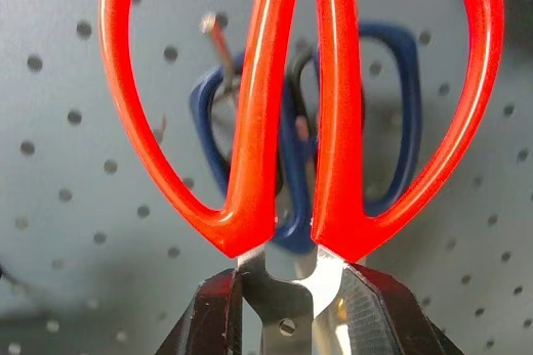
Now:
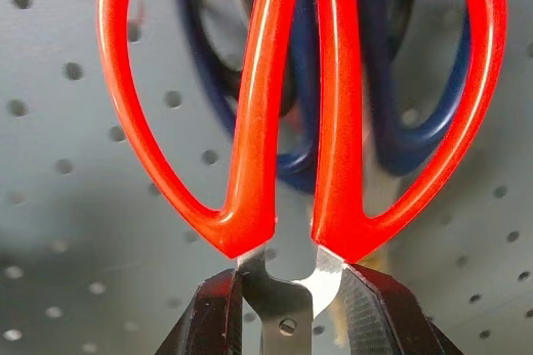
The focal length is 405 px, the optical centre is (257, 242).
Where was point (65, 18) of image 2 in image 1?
[104, 130]
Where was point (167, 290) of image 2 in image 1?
hidden
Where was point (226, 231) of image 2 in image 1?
moved
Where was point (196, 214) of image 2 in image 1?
moved
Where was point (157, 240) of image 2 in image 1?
[173, 295]
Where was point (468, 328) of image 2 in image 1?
out of view
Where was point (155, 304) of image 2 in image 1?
hidden
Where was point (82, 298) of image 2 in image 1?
[109, 346]
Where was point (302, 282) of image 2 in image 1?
on the gripper
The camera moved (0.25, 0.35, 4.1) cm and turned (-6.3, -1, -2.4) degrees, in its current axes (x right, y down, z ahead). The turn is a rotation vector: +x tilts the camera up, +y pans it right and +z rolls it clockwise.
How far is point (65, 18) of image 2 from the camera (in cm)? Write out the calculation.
Same point in image 1: (104, 130)
Lens distortion: small
With the camera's turn undone = (104, 130) rotated by (6.3, 1, 2.4) degrees = (112, 75)
Shift in y = 75 - 18 = 57 px
Pixels from centre = 75 - 242 = -167 px
Depth = (focal length * move down - pixels from centre * move ahead) / shift = (405 * 0.35 - (-167) * 4.1) / 57 = (141.75 - (-684.7)) / 57 = 826.45 / 57 = 14.5 cm
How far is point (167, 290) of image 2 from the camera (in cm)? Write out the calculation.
Same point in image 1: hidden, so can't triangulate
Depth ~ 19.1 cm
